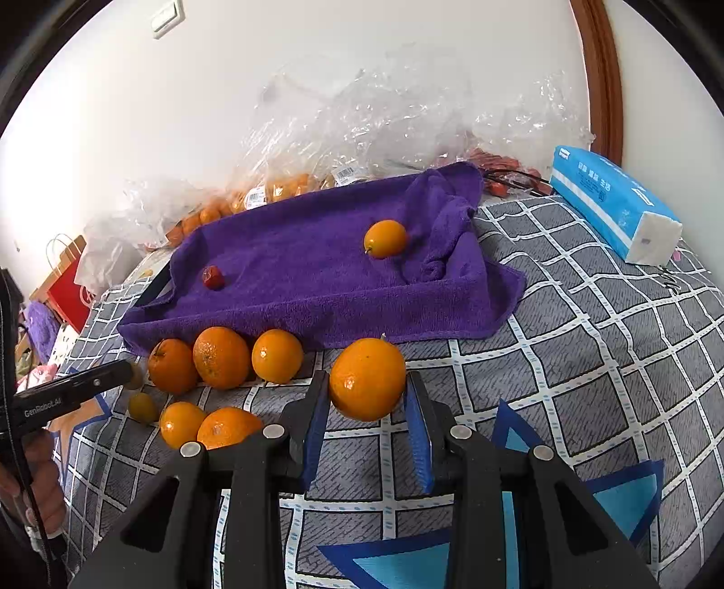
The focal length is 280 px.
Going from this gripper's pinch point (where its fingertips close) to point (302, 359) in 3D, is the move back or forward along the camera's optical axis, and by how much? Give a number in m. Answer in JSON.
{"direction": "forward", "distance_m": 0.038}

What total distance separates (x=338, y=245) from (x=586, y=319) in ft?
0.729

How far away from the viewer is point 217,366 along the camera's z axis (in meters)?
0.152

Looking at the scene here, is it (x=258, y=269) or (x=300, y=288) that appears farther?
(x=258, y=269)

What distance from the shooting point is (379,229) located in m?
0.218

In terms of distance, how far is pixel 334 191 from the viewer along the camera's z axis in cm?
31.2

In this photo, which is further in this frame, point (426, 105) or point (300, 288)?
point (426, 105)

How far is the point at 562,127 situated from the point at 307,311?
0.445 metres

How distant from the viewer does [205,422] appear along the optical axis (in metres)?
0.122

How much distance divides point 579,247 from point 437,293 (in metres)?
0.153

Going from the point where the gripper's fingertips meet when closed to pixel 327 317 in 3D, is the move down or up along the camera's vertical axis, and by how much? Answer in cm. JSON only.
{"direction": "up", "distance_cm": 3.2}

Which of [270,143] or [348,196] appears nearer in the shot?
[348,196]

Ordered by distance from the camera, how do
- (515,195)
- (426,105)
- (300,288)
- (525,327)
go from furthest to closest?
(515,195), (426,105), (300,288), (525,327)

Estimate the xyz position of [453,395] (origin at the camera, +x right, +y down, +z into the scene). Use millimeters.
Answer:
(45, 45, 136)

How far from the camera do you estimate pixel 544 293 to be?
0.159 meters

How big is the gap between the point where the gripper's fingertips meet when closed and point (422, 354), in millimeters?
45

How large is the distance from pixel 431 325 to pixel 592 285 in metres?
0.131

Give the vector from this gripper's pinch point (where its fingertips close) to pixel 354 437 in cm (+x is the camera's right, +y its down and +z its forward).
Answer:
(-0.8, 2.8, 0.1)

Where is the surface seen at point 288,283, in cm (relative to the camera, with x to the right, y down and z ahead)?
(-6.9, -2.2, 23.8)

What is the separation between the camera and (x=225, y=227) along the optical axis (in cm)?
33.5

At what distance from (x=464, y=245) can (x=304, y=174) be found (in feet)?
1.062

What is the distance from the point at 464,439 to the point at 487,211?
0.854ft

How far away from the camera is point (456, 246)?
190 mm

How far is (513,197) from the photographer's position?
285 millimetres

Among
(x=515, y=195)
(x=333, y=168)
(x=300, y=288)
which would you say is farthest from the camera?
(x=333, y=168)

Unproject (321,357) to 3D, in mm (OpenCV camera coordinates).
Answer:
(-30, 31, 177)

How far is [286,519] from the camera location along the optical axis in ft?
0.327
